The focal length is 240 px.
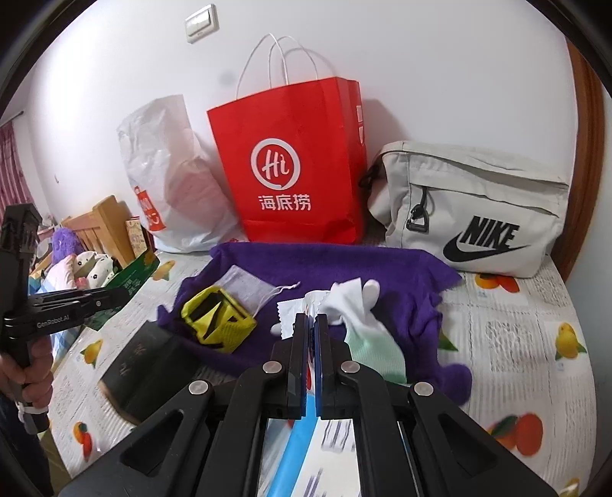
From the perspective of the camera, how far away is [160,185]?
1.111ft

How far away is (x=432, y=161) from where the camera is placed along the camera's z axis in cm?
26.4

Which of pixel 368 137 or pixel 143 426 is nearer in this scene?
pixel 143 426

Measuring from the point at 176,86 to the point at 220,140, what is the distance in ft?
0.972

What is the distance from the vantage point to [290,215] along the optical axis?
1.265 ft

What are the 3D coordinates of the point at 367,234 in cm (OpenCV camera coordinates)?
(9.9, -4.6, 40.8)

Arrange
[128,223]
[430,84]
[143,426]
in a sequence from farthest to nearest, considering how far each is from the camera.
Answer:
[128,223] > [430,84] > [143,426]

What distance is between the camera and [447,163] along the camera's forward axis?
256 millimetres

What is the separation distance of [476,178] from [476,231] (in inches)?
2.84

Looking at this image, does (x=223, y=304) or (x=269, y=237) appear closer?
(x=223, y=304)

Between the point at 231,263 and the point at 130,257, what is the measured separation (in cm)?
76.6

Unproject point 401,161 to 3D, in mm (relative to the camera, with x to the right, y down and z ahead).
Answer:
(125, -136, 288)

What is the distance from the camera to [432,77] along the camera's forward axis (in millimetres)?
268

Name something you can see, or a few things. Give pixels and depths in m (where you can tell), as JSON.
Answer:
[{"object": "small white sachet", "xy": [293, 312]}, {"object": "mesh pouch", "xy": [245, 285]}, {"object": "dark box", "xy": [153, 363], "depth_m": 0.193}, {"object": "grey Nike bag", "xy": [474, 210], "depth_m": 0.254}]

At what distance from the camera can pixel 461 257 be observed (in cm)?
28.8

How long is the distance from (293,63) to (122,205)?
87.7cm

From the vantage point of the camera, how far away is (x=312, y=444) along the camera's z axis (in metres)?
0.128

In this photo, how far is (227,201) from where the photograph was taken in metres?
0.448
